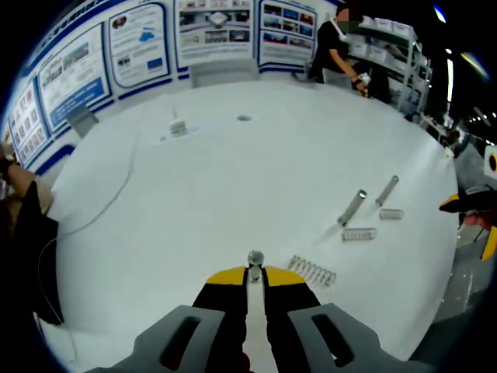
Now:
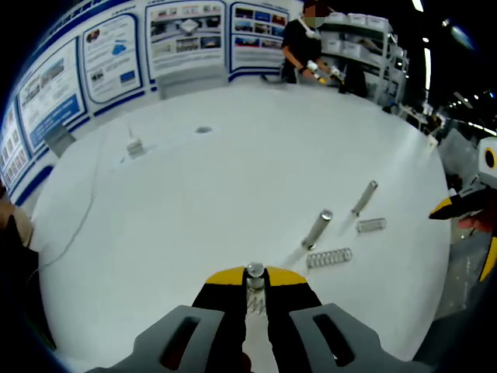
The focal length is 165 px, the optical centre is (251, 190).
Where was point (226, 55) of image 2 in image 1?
[254, 50]
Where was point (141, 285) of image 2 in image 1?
[190, 250]
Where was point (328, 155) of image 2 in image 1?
[356, 152]
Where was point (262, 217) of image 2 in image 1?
[305, 196]
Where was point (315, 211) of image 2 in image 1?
[347, 196]
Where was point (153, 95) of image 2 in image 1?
[181, 83]
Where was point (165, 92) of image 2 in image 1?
[196, 80]
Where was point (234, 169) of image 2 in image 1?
[278, 155]
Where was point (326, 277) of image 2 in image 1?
[356, 250]
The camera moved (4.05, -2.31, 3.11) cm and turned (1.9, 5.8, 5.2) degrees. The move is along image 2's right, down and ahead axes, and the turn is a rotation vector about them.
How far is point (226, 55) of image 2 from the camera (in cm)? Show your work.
Match in image 1: (254, 50)
Lens distortion: too large to triangulate
Estimated depth ≈ 153.6 cm
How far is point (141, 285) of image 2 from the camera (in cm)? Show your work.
Match in image 1: (190, 250)
Lens distortion: too large to triangulate
Estimated depth ≈ 12.7 cm
